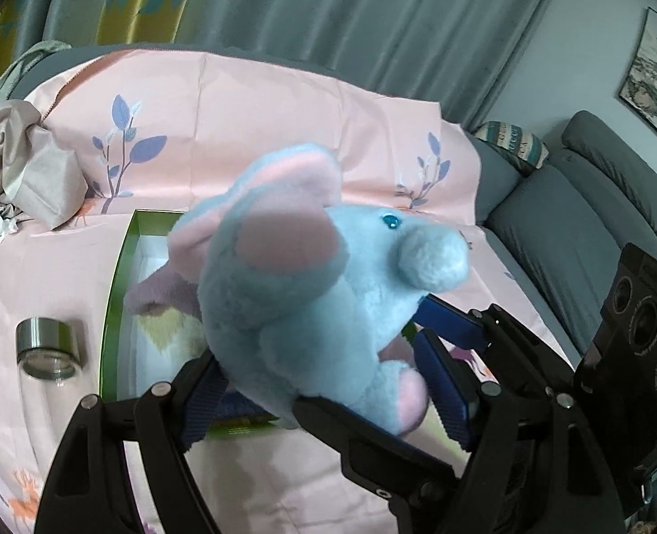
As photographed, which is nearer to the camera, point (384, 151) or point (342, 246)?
point (342, 246)

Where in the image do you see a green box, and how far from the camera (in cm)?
(117, 281), 17.6 cm

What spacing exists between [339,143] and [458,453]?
507mm

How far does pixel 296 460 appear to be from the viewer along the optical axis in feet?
0.657

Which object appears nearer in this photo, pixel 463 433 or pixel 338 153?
pixel 463 433

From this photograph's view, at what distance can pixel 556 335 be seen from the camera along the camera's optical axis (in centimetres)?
56.8

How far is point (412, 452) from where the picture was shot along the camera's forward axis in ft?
0.201

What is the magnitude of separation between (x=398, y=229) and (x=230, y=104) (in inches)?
14.75

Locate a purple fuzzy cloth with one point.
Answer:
(162, 290)

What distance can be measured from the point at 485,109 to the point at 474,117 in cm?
8.7

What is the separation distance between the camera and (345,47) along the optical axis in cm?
72.0

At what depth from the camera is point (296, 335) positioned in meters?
0.072

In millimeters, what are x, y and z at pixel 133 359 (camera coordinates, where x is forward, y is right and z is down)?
(195, -175, 84)

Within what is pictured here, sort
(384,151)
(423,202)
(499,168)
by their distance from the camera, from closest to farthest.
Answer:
(384,151) → (423,202) → (499,168)

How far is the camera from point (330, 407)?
2.88 inches

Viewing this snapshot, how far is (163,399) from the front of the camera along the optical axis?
0.064 meters

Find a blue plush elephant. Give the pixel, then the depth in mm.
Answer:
[311,290], 68 mm

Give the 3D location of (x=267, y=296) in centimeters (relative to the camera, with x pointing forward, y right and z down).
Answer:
(6.4, -1.4, 0.7)

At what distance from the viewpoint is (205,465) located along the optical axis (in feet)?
0.550

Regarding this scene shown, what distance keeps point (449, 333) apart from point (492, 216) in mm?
906

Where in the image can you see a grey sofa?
(579, 217)
